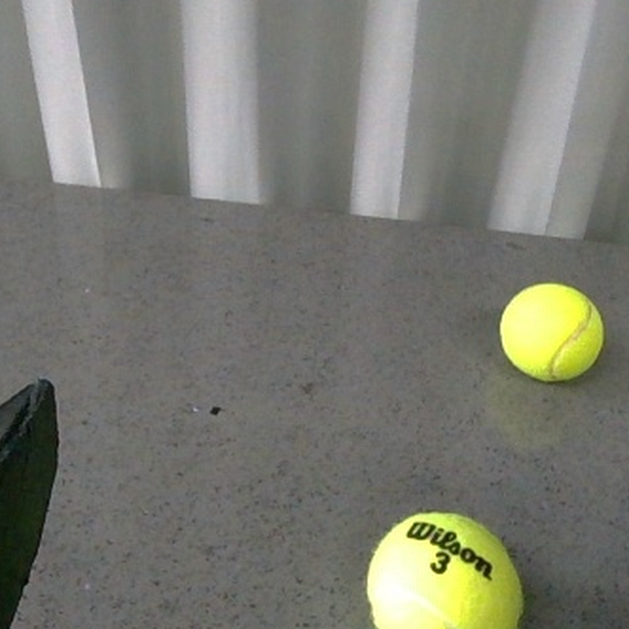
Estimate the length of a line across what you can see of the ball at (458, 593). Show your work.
True size ~ 6.8 cm
Opposite edges: (368, 593), (521, 593)
Size in pixels = 521 - 368 = 153 px
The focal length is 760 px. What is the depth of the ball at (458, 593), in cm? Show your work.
Depth = focal length * true size / size in pixels = 760 * 6.8 / 153 = 33.8 cm
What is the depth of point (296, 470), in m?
0.444
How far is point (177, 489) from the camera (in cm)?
42.9
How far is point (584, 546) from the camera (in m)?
0.407
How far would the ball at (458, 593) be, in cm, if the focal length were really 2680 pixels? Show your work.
Depth = focal length * true size / size in pixels = 2680 * 6.8 / 153 = 119.1 cm
